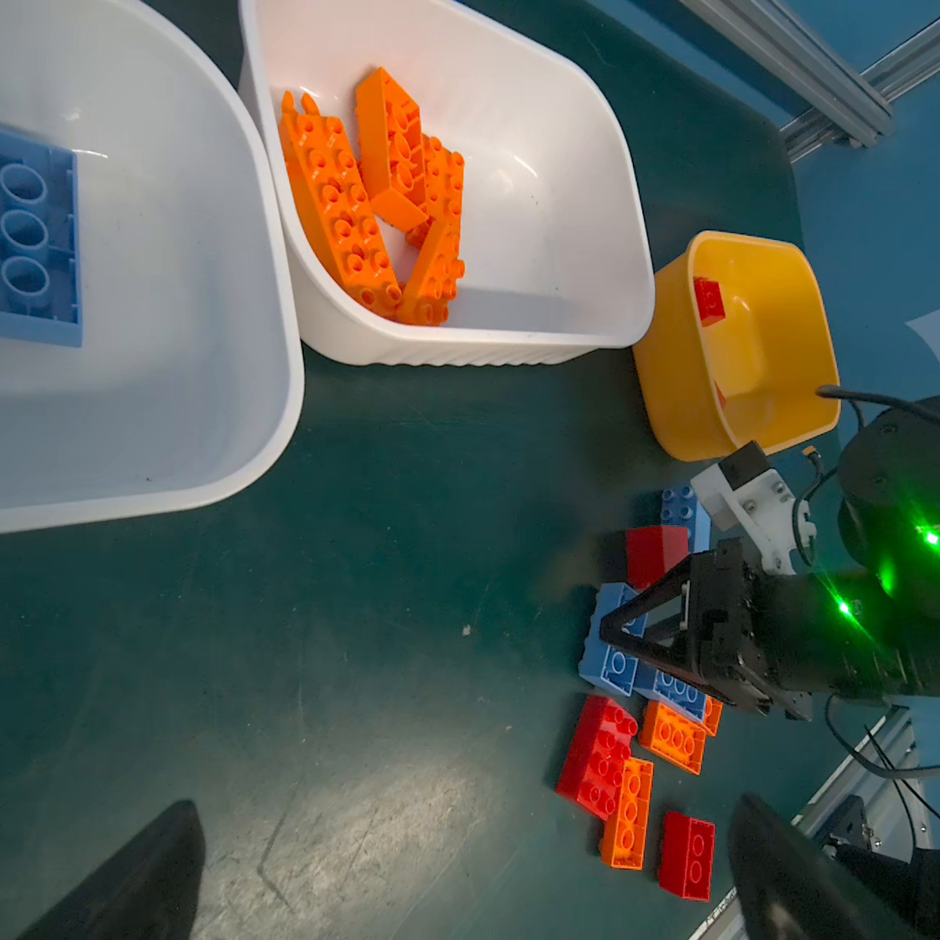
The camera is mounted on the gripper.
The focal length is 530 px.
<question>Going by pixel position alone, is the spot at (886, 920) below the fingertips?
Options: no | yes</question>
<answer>yes</answer>
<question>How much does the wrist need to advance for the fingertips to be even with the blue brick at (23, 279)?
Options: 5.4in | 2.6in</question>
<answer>5.4in</answer>
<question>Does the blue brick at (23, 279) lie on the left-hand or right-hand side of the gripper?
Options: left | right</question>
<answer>left</answer>
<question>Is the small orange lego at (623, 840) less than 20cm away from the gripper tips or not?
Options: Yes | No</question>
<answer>No</answer>
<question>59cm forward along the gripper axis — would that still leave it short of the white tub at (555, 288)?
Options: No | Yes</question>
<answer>No</answer>
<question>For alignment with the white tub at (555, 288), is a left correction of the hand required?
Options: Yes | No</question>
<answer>No</answer>
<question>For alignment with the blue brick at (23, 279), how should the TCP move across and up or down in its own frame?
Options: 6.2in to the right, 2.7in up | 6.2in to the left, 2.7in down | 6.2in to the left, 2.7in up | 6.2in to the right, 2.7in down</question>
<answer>6.2in to the left, 2.7in up</answer>
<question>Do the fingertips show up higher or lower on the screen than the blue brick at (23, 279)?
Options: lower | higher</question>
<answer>lower</answer>
